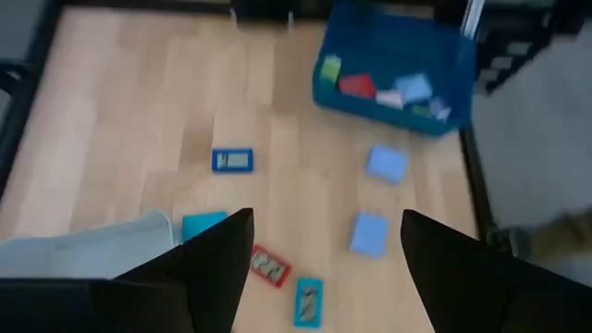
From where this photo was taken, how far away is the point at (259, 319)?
40.2 centimetres
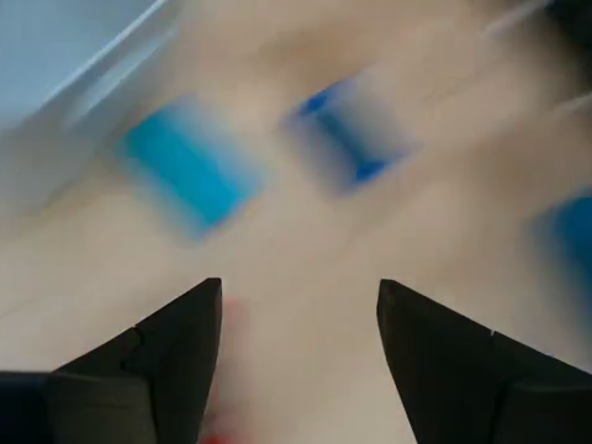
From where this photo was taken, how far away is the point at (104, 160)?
19.9 centimetres
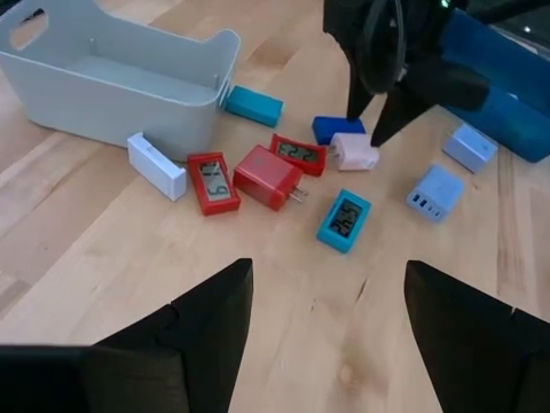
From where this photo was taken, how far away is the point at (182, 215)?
34.8 centimetres
